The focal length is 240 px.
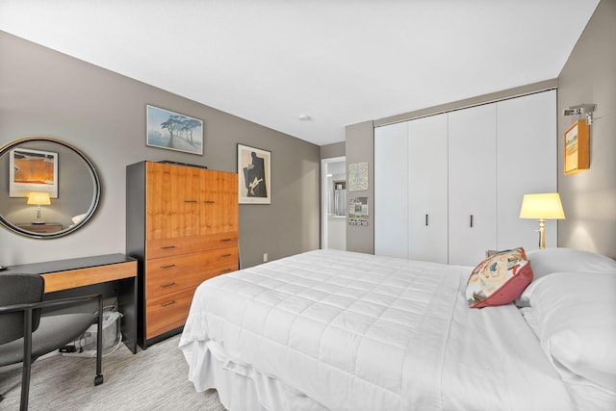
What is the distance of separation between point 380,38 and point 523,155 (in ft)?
7.26

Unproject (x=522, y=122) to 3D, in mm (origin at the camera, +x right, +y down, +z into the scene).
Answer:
(2492, -963, 2840)

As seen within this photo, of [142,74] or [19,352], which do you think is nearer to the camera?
[19,352]

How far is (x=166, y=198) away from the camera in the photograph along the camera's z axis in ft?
7.86

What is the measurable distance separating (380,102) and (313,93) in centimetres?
95

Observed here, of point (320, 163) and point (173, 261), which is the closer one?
point (173, 261)

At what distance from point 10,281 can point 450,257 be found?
4054 millimetres

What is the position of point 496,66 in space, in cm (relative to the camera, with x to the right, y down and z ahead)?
(189, -139, 246)

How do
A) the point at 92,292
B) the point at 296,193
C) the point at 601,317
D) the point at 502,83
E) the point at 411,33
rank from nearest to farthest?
the point at 601,317, the point at 411,33, the point at 92,292, the point at 502,83, the point at 296,193

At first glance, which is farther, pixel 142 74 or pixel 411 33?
pixel 142 74

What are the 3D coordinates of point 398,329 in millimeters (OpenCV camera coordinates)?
(413, 564, 1108)

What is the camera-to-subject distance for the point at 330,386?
1.06 metres

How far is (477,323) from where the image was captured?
1.15 m

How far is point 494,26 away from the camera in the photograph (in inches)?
74.7

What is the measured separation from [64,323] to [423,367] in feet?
7.27

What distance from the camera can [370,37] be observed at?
6.54 ft

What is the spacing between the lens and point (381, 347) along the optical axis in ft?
3.30

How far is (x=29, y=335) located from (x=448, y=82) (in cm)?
401

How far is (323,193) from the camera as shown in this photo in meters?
5.41

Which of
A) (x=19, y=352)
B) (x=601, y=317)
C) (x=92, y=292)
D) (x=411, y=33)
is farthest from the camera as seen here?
(x=92, y=292)

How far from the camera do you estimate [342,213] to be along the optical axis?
6.28 m

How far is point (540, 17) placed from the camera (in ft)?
5.95

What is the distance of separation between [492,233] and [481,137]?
1.21 metres
